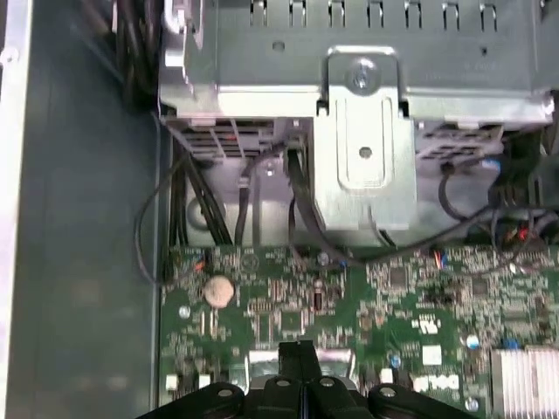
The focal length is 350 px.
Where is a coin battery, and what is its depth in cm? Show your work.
Position in the image: (219, 291)
Edges: (207, 280), (229, 302)
Span in pixels = √((229 - 207)² + (302 - 280)²) = 31 px
Actual span ≈ 2.0 cm
Distance from the camera = focal length × actual span / span in pixels = 350 × 2.0 / 31 = 22.6 cm
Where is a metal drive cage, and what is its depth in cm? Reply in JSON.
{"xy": [362, 131], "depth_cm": 16.3}
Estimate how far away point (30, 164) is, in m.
0.112
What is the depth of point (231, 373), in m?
0.231
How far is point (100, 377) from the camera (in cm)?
15.6
